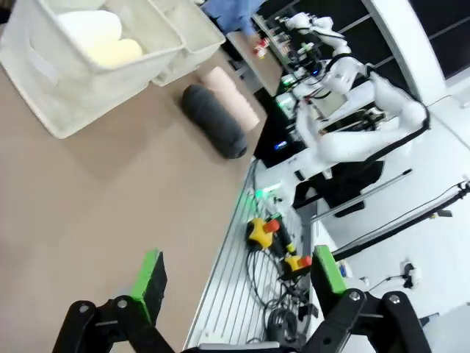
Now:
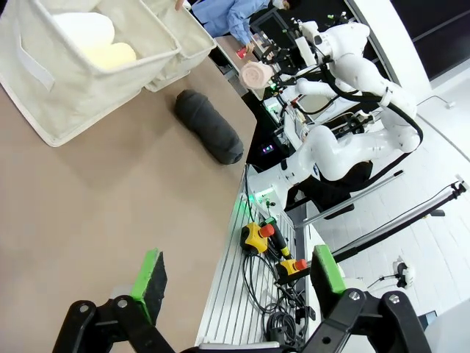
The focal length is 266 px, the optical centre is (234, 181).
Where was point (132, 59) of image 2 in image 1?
[138, 54]
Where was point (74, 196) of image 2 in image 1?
[77, 186]
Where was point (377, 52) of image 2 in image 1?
[391, 49]
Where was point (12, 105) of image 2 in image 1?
[21, 99]
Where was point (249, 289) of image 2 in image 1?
[251, 284]
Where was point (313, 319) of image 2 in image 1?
[316, 317]
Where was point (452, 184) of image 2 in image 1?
[459, 184]
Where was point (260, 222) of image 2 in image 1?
[266, 217]
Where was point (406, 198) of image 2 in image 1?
[417, 199]
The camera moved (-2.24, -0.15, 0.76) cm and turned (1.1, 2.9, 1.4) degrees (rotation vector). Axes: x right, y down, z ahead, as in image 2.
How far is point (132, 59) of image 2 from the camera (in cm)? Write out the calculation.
Same point in image 1: (138, 54)
Lens distortion: too large to triangulate
Estimated depth: about 43.1 cm
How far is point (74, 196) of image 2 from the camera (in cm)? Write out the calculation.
Same point in image 1: (77, 186)
Lens distortion: too large to triangulate
Estimated depth: about 30.0 cm
